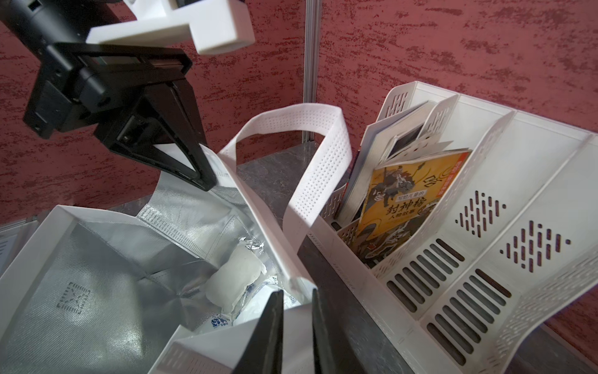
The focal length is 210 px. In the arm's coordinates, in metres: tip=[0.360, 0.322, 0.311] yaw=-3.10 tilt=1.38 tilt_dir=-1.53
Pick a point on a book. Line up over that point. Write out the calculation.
Book: pixel (410, 181)
Going straight down, the gripper lands at: (296, 302)
Gap right in the picture ~ 0.166 m
Gap up in the picture ~ 0.200 m
Picture right, in the arm's axes = (cos(yaw), sin(yaw)) = (cos(-3.10), sin(-3.10)) = (-0.999, -0.042)
Picture up, in the arm's axes = (-sin(yaw), cos(yaw)) = (0.042, -0.999)
Move = gap right * picture right + gap up * picture up = 0.166 * (-0.999, -0.042) + 0.200 * (0.042, -0.999) = (-0.157, -0.207) m
Target = tip + move = (0.360, 0.322) + (-0.157, -0.207) = (0.203, 0.115) m
Length of the move = sqrt((-0.157)**2 + (-0.207)**2) = 0.260 m
Lined up before the move (within 0.02 m)? 0.260 >= 0.02, so no
